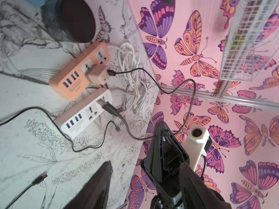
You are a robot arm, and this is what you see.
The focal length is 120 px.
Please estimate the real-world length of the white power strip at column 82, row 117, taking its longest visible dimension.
Around 0.154 m long.
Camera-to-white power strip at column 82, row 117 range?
Looks like 0.287 m.
